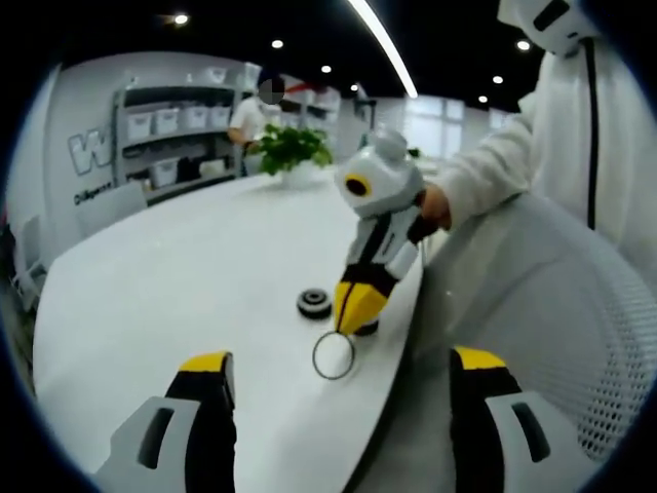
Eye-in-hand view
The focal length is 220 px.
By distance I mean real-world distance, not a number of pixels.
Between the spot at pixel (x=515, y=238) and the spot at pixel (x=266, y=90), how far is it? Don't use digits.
seventy-six inches

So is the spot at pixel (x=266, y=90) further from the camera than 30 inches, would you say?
yep

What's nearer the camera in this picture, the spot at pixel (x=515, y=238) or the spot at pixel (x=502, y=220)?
the spot at pixel (x=515, y=238)

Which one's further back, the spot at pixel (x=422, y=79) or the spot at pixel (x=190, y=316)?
the spot at pixel (x=422, y=79)

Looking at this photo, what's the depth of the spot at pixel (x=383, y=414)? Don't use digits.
seven inches

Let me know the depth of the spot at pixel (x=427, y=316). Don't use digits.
eleven inches

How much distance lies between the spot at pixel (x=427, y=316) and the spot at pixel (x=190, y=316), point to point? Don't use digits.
thirteen inches

